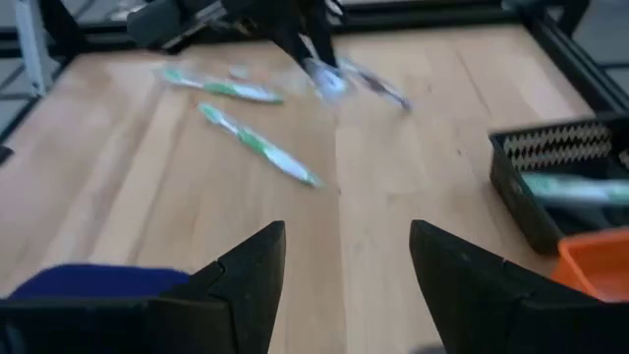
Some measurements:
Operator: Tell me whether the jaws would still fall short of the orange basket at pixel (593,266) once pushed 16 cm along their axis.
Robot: No
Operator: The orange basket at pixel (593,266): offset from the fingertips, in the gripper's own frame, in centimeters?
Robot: Go 19.8 cm right, 9.0 cm down and 10.3 cm forward.
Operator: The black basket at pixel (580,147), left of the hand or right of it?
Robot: Right, that's it.
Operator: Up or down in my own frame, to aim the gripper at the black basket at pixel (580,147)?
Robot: For pointing at the black basket at pixel (580,147), the required vertical shift in gripper coordinates is down.
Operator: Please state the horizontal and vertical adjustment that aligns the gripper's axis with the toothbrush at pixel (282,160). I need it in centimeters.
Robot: In the gripper's own frame, pointing the fingers straight at the toothbrush at pixel (282,160) calls for a shift of 4.7 cm left and 4.6 cm down.
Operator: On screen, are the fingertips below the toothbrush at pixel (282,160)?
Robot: Yes.
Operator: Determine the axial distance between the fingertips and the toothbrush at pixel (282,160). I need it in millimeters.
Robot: About 230 mm along the axis.
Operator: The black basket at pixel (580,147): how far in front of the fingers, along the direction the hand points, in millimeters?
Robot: Close to 199 mm.
